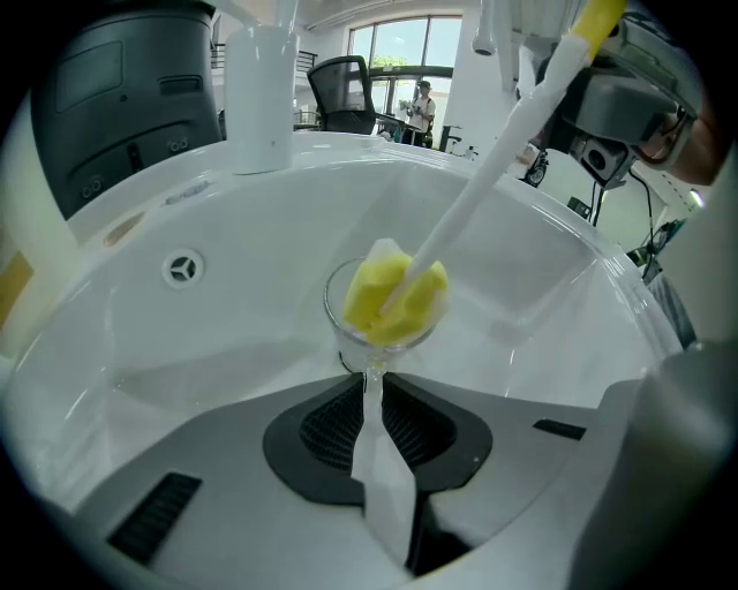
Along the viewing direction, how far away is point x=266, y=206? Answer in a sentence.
Point x=266, y=206 has a depth from the camera of 11.2 cm.

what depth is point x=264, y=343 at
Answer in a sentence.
From the lens, point x=264, y=343 is about 15.6 cm away.

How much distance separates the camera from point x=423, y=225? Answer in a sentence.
Measured from the camera, point x=423, y=225 is 24.4 cm away.

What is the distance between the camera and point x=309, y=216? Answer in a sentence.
Point x=309, y=216 lies at roughly 14.4 cm from the camera.

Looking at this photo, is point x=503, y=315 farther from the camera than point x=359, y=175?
yes

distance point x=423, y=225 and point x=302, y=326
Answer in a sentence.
Between point x=423, y=225 and point x=302, y=326, the distance is 21.6 cm.

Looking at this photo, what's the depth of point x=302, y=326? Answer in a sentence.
Point x=302, y=326 lies at roughly 18.4 cm from the camera.

